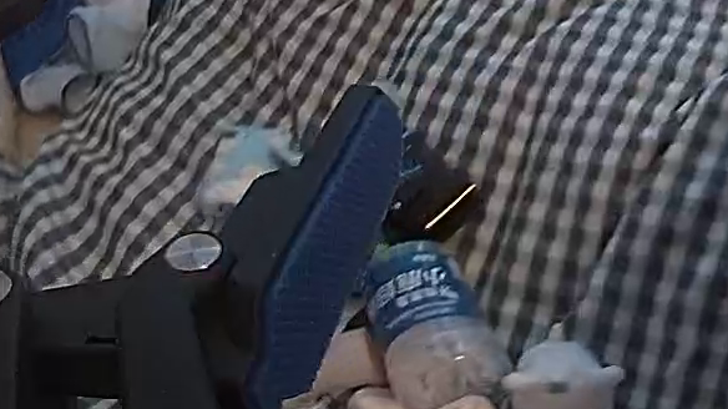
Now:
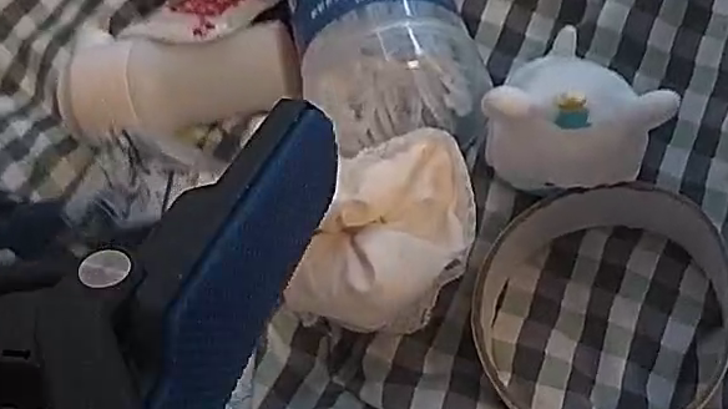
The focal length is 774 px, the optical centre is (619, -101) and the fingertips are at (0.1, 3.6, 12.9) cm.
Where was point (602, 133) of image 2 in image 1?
[579, 394]
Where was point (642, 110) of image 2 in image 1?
[603, 379]
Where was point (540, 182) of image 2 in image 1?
out of view
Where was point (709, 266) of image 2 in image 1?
out of view
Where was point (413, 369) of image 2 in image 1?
out of view
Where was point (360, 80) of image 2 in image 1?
[426, 366]
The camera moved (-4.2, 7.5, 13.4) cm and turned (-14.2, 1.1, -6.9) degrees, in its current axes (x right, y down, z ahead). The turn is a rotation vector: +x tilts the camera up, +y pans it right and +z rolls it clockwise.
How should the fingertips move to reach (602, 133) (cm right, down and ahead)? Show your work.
Match in image 1: (579, 394)
Lens distortion: too large to triangulate
Depth ≈ 20.5 cm
Right of the camera ≈ -0.5 cm
Down from the camera ≈ 6.4 cm
From the fingertips = (right, down, depth) − fingertips = (-0.5, 6.4, 20.5) − (0.1, 3.6, 12.9) = (-0.6, 2.8, 7.6) cm
Would the fingertips close on that exact spot? no
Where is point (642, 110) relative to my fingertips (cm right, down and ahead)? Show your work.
Match in image 1: (603, 379)
Lens distortion: too large to triangulate
Depth ≈ 20.8 cm
Right of the camera = (x − centre x) × depth ÷ focal length = (642 − 619) × 20.8 ÷ 774 = 0.6 cm
Down from the camera = (y − centre y) × depth ÷ focal length = (110 − (-101)) × 20.8 ÷ 774 = 5.7 cm
From the fingertips = (right, down, depth) − fingertips = (0.6, 5.7, 20.8) − (0.1, 3.6, 12.9) = (0.5, 2.1, 7.9) cm
Would the fingertips close on that exact spot? no
